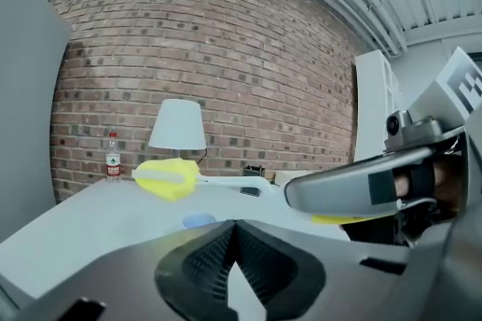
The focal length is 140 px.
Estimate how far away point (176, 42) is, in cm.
57.8
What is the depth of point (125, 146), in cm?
56.9
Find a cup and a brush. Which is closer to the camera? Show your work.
Cup: at (199, 218), depth: about 27.6 cm
Brush: at (165, 177), depth: about 14.1 cm
Comparison: 14.1 < 27.6
Answer: brush
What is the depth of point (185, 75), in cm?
61.7
